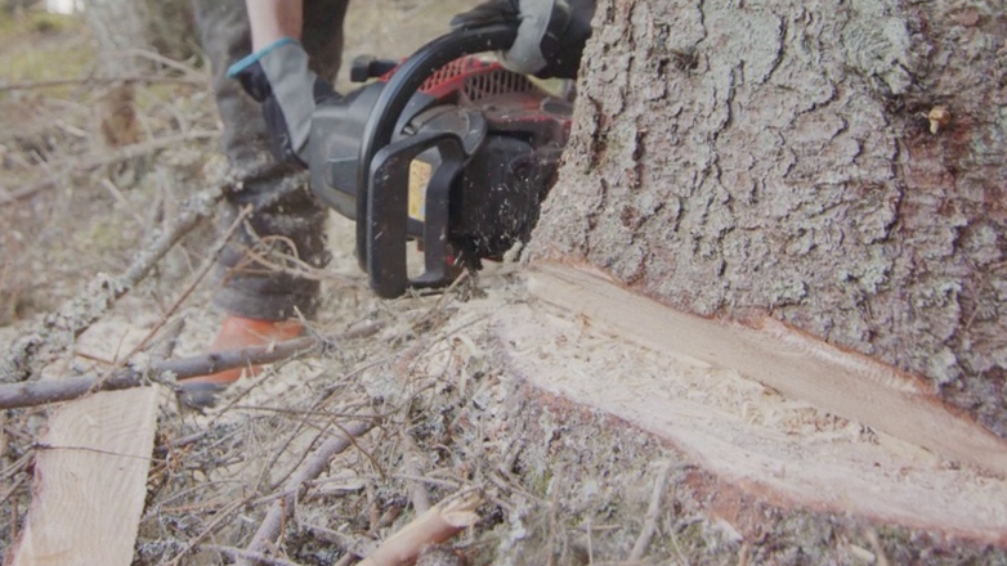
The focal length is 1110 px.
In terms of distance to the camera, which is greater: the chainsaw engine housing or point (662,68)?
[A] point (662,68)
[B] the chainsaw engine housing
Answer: B
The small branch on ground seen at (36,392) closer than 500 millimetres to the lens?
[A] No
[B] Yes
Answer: A
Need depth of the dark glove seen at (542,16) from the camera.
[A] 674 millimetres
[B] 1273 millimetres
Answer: B
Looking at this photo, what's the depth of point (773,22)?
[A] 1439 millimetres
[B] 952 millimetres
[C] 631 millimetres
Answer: B
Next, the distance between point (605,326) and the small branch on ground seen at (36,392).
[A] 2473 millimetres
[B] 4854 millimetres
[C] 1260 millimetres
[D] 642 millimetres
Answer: D
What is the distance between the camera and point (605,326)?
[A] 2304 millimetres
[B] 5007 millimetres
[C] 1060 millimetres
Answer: C
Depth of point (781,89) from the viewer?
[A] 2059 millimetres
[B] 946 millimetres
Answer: B
